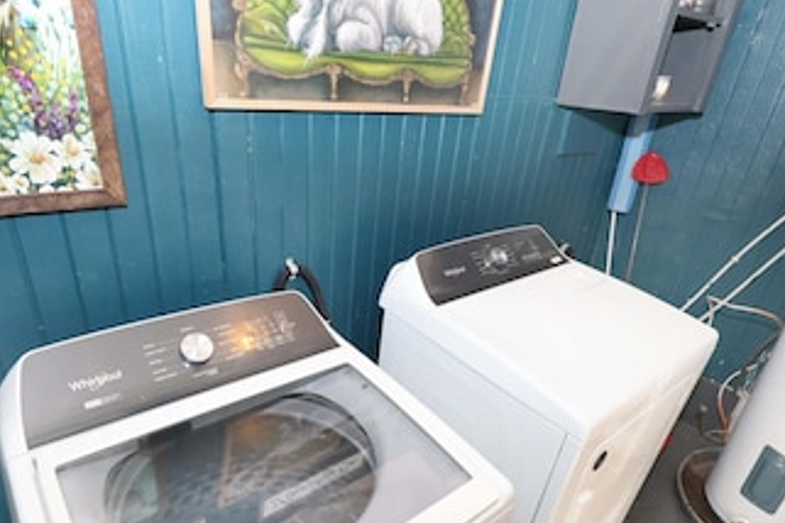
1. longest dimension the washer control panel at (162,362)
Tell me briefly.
It comes to about 56.2 centimeters.
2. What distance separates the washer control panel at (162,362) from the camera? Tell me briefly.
Looks like 110.3 centimeters.
